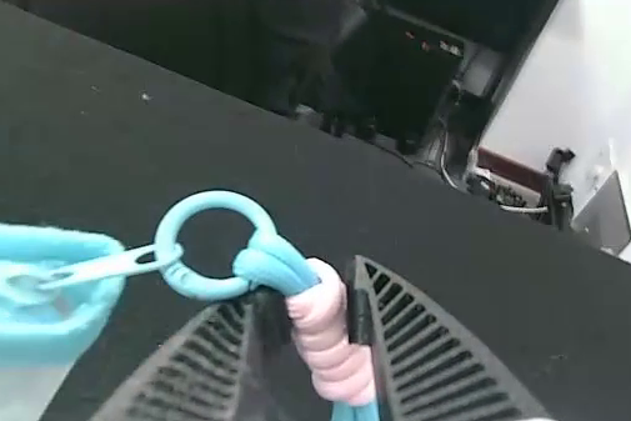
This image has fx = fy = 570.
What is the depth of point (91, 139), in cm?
41.6
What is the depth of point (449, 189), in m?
0.483
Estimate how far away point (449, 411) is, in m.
0.086
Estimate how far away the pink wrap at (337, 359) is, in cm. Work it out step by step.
True size ≈ 2.9 cm
Edges: (310, 290), (355, 405)
Size in the image = √((355 - 310)² + (405 - 290)²) = 123 px
Depth = focal length · true size / size in the image = 570 · 2.9 / 123 = 13.4 cm
